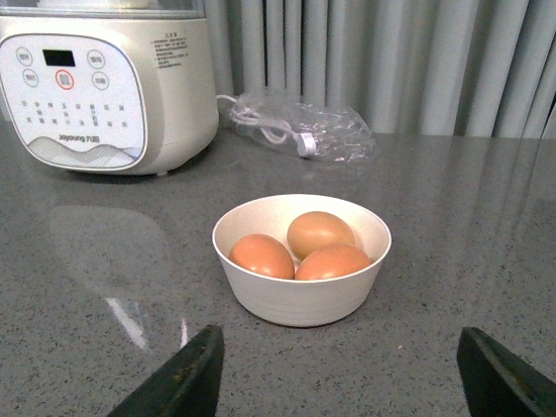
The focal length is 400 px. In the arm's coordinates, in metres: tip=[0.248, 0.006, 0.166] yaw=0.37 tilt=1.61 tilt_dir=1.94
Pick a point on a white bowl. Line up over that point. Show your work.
White bowl: at (301, 293)
Where the gripper would land: below the picture
Error right in the picture ≈ -0.010 m
Error up in the picture ≈ 0.110 m
Picture right, in the arm's axes = (cos(yaw), sin(yaw)) = (cos(0.37), sin(0.37)) = (0.932, 0.362)
Picture up, in the arm's axes = (-sin(yaw), cos(yaw)) = (-0.362, 0.932)
Move = error right × picture right + error up × picture up = -0.010 × (0.932, 0.362) + 0.110 × (-0.362, 0.932) = (-0.049, 0.099) m
Goal = tip + move = (0.248, 0.006) + (-0.049, 0.099) = (0.199, 0.105) m
Distance to move = √((-0.049)² + 0.099²) = 0.110 m
Already lined up (within 0.02 m)? 0.110 ≥ 0.02, so no
